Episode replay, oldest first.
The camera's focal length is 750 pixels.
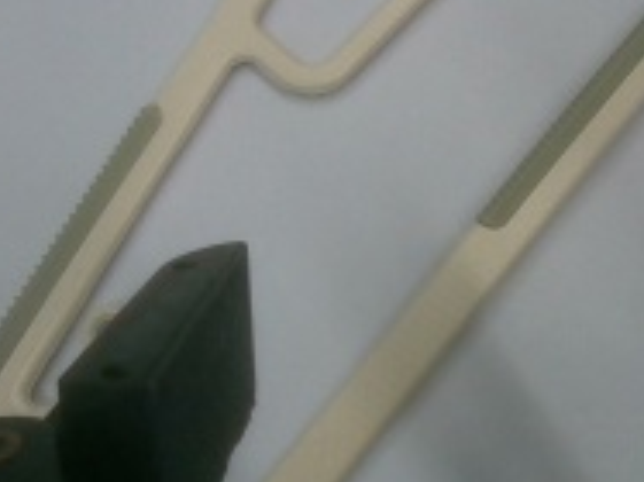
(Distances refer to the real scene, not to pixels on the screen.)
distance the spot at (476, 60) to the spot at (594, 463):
3.7 inches
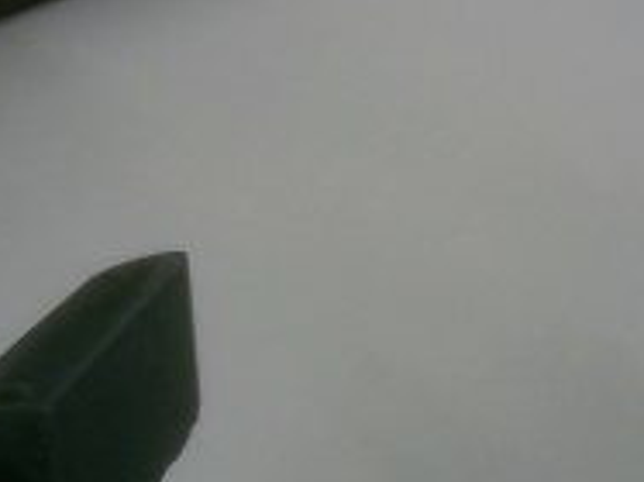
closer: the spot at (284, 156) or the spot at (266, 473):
the spot at (266, 473)
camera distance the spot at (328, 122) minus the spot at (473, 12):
-2.2 inches
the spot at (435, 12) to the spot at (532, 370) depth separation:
6.2 inches
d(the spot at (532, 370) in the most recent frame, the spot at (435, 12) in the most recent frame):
8.8 inches
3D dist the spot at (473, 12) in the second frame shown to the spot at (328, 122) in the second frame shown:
4.6 inches
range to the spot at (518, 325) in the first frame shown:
6.2 inches
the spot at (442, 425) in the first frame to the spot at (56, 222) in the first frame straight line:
3.7 inches
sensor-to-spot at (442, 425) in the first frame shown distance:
6.0 inches
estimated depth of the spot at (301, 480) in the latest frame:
8.4 inches
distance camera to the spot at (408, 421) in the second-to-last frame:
6.0 inches
